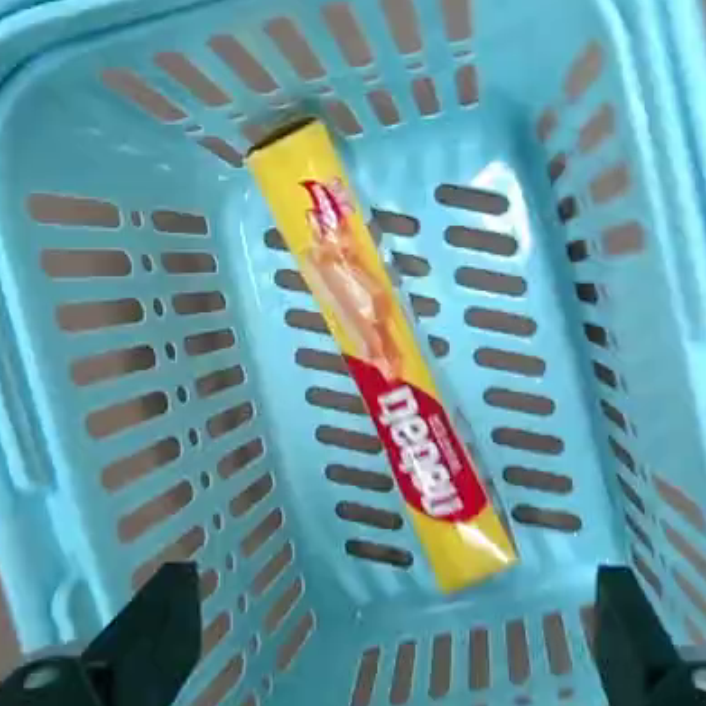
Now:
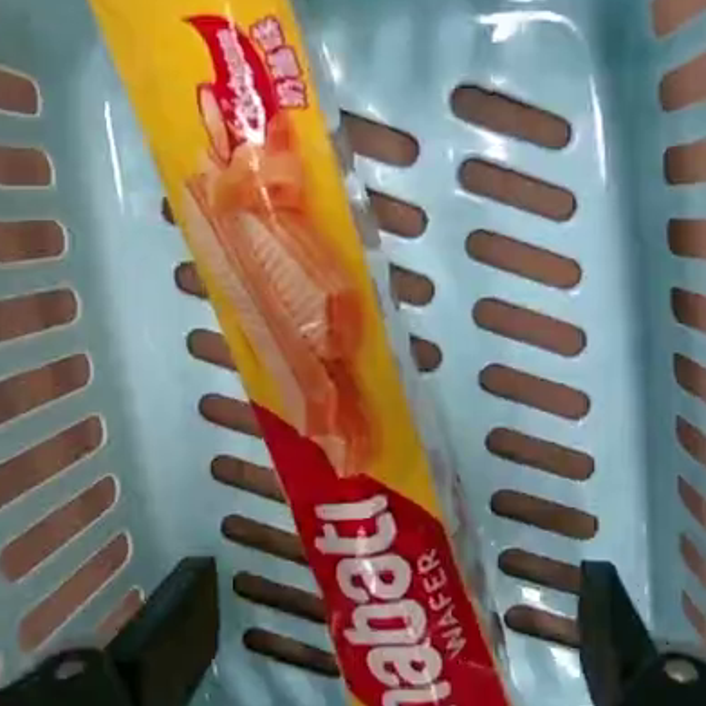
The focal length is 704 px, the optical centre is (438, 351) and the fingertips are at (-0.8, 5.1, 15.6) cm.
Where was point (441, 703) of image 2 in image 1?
[451, 497]
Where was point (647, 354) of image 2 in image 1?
[573, 329]
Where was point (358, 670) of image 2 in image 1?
[407, 486]
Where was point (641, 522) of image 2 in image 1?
[589, 438]
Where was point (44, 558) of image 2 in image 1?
[236, 472]
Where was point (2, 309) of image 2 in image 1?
[204, 337]
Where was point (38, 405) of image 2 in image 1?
[223, 390]
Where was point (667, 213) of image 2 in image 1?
[563, 241]
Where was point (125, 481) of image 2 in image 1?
[268, 441]
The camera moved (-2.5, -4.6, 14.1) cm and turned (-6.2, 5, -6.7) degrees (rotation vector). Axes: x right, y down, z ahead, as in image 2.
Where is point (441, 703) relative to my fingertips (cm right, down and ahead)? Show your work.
Same point in image 1: (451, 497)
Lens distortion: small
Without the rotation = (451, 497) rotated by (6.2, -5, 6.7) degrees = (377, 416)
Parallax in y = 416 - 703 = -287 px
Pixels from centre = 416 - 351 = 65 px
Depth = (focal length * move down - pixels from centre * move ahead) / parallax = (704 * (-4.6) - 65 * 14.1) / (-287) = (-3238.4 - 916.5) / (-287) = -4154.9 / (-287) = 14.5 cm
Right of the camera = (x - centre x) * depth / focal length = (441 - 438) * 14.5 / 704 = 0.1 cm
Down from the camera = (y - centre y) * depth / focal length = (703 - 351) * 14.5 / 704 = 7.2 cm
From the fingertips = (right, down, depth) - fingertips = (0.1, 7.2, 14.5) - (-0.8, 5.1, 15.6) = (0.9, 2.1, -1.1) cm
Would the fingertips close on that exact spot? no
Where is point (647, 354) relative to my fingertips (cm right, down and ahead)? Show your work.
Same point in image 1: (573, 329)
Lens distortion: small
Without the rotation = (573, 329) rotated by (6.2, -5, 6.7) degrees = (517, 265)
Parallax in x = 517 - 647 = -130 px
Pixels from centre = 517 - 438 = 79 px
Depth = (focal length * move right - pixels from centre * move ahead) / parallax = (704 * (-2.5) - 79 * 14.1) / (-130) = (-1760 - 1113.9) / (-130) = -2873.9 / (-130) = 22.1 cm
Right of the camera = (x - centre x) * depth / focal length = (647 - 438) * 22.1 / 704 = 6.6 cm
Down from the camera = (y - centre y) * depth / focal length = (354 - 351) * 22.1 / 704 = 0.1 cm
From the fingertips = (right, down, depth) - fingertips = (6.6, 0.1, 22.1) - (-0.8, 5.1, 15.6) = (7.4, -5.0, 6.5) cm
Would the fingertips close on that exact spot? no
